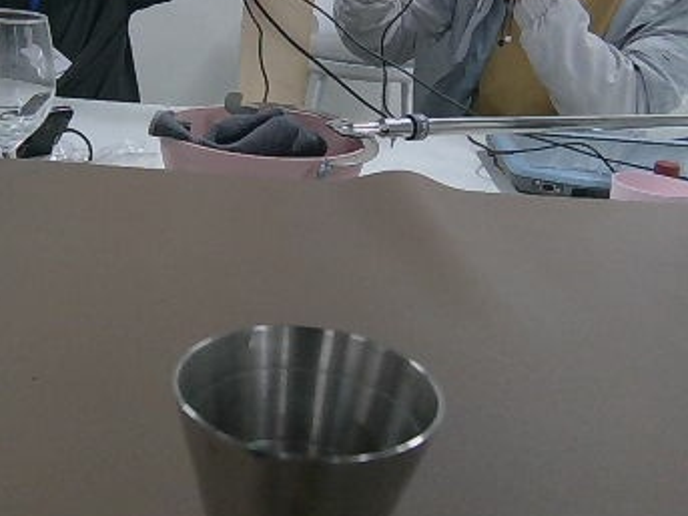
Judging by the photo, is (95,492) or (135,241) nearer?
(95,492)

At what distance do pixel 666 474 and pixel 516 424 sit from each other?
5.9 centimetres

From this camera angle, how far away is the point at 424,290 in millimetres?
523

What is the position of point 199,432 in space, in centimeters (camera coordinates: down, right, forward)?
(2.8, -2.4, 15.2)

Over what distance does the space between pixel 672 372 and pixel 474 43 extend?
49.91 inches

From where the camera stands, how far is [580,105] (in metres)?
1.41

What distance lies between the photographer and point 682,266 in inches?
23.99

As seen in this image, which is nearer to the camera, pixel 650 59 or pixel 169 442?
pixel 169 442

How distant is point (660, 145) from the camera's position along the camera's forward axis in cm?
123.0

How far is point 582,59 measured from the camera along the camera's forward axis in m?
1.38

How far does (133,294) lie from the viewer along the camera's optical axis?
1.544 feet

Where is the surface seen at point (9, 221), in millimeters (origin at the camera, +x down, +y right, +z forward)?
(-21, -199, 542)

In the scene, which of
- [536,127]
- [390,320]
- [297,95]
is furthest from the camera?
[297,95]

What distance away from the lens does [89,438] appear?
0.35 metres

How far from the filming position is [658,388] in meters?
0.45

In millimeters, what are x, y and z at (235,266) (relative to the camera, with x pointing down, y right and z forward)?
(5, -61, 522)

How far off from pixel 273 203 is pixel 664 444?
31.5 cm

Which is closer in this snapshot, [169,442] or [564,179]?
[169,442]

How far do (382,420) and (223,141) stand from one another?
66.9cm

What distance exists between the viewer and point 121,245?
0.53 m

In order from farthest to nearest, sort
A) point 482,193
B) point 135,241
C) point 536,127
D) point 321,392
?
point 536,127 > point 482,193 > point 135,241 > point 321,392

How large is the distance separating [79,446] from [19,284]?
0.492ft

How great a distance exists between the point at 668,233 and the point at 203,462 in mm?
572
